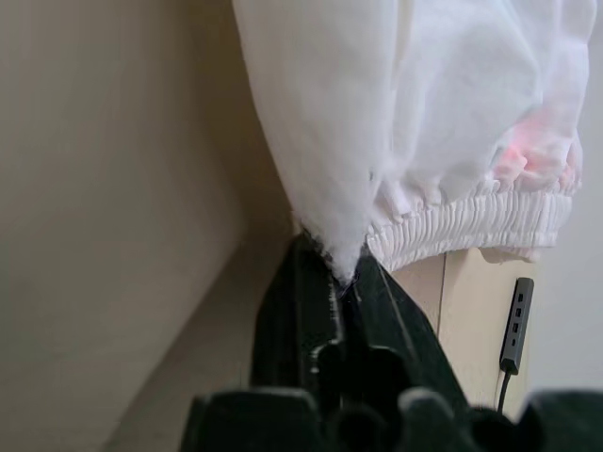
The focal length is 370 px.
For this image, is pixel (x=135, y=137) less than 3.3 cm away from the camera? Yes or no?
no
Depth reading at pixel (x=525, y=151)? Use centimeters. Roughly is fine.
around 13 cm
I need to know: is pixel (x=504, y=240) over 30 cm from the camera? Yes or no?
no
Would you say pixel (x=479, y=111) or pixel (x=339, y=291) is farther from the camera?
pixel (x=479, y=111)
